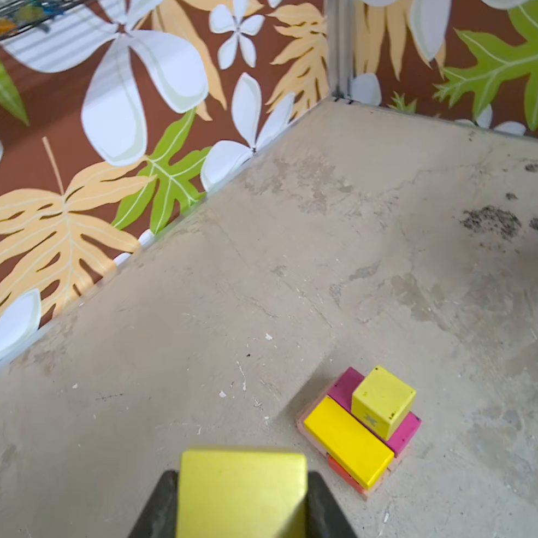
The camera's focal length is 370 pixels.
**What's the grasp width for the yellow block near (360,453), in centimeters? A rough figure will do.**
About 3cm, judging by the image.

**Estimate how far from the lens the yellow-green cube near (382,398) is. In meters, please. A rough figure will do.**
Maybe 0.24m.

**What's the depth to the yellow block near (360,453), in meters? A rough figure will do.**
The yellow block near (360,453) sits about 0.25m away.

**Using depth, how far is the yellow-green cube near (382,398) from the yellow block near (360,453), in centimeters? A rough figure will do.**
Estimated: 4cm.

